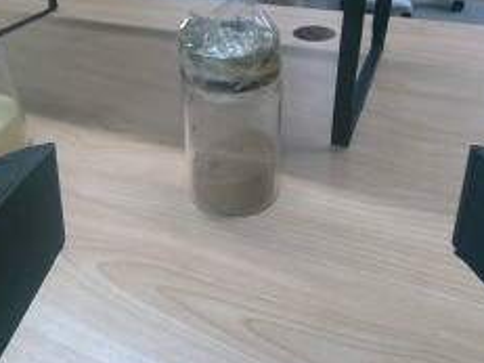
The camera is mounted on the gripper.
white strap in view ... no
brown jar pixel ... [231, 118]
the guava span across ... no guava in view
